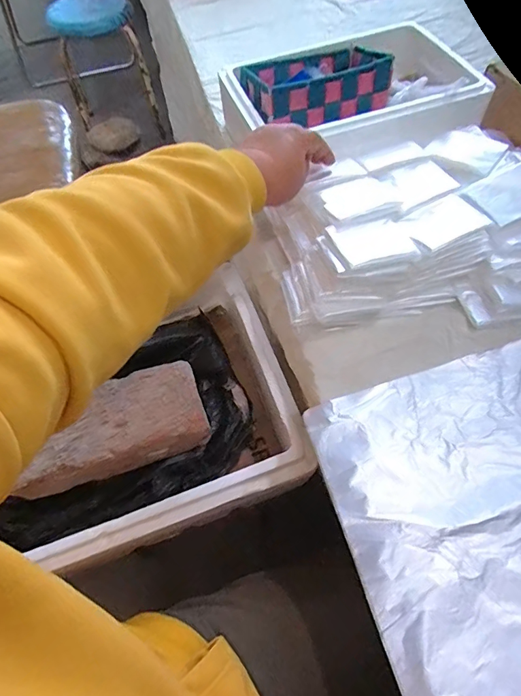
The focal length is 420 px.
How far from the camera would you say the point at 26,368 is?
0.200 metres

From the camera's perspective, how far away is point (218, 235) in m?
0.347

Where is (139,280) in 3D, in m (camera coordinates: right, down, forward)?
(-0.081, -0.045, 0.283)

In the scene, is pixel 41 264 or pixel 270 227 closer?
pixel 41 264

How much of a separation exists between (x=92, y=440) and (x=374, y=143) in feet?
1.653

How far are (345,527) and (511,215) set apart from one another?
0.375m

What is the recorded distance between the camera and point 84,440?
0.489m

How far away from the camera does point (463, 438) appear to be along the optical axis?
40.7cm

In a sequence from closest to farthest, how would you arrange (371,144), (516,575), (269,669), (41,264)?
(41,264), (516,575), (269,669), (371,144)

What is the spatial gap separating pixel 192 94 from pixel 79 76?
1.708 ft

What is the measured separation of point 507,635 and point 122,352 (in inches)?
14.32

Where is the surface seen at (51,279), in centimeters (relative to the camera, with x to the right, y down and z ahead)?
(-11.4, -3.7, 23.0)

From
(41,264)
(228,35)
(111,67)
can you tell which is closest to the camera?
(41,264)

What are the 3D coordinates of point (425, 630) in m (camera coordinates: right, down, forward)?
(0.130, 0.222, 0.332)

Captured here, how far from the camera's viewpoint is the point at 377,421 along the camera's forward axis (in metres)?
0.419

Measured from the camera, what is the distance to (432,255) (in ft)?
1.449

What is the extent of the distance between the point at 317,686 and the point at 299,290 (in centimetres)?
38.4

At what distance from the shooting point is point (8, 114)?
99.9 cm

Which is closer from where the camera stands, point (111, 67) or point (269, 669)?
point (269, 669)

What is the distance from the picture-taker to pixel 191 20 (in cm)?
82.6

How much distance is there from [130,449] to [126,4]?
1.421 m

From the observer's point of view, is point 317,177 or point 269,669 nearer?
point 269,669

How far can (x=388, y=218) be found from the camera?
1.524ft
